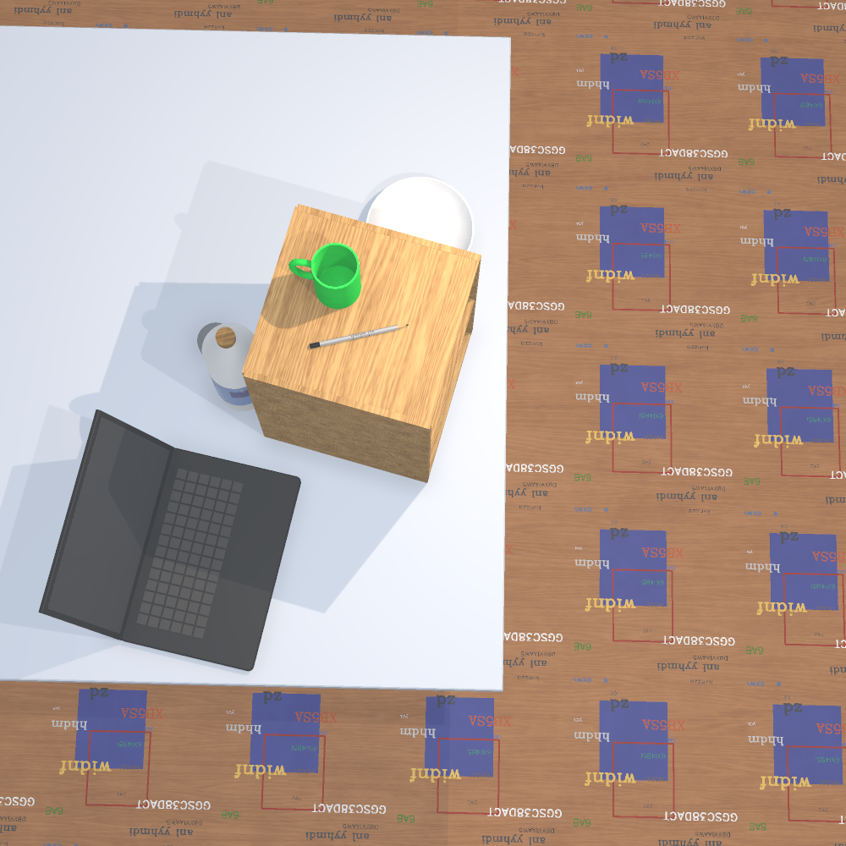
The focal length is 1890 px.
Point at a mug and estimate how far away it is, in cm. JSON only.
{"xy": [332, 275], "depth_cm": 278.6}
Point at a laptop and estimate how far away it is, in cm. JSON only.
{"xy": [170, 546], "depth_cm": 310.1}
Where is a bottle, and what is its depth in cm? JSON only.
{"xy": [228, 363], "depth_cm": 291.5}
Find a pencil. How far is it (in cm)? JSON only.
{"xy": [356, 336], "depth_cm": 276.3}
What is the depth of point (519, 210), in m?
3.94
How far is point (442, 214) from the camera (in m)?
3.23
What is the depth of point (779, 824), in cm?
366.2
